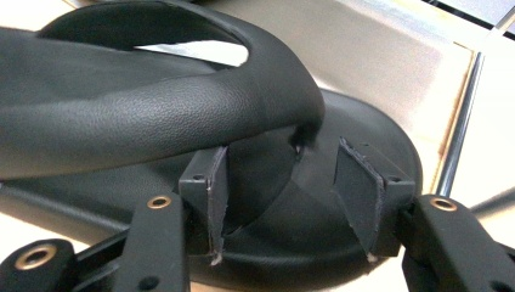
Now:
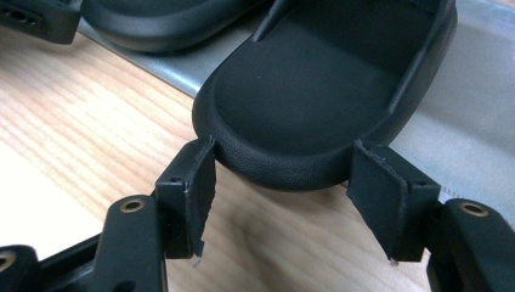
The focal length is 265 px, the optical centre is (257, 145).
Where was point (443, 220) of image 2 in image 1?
on the gripper
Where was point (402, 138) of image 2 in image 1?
hidden
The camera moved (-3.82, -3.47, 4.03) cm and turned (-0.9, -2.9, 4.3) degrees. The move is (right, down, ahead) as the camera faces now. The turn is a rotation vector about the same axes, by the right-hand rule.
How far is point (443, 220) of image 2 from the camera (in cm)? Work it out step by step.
Same point in image 1: it moves with the camera, so can't triangulate
Depth by eye ≈ 6.4 cm
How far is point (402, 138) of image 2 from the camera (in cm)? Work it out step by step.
Same point in image 1: hidden, so can't triangulate
Depth by eye ≈ 15.3 cm
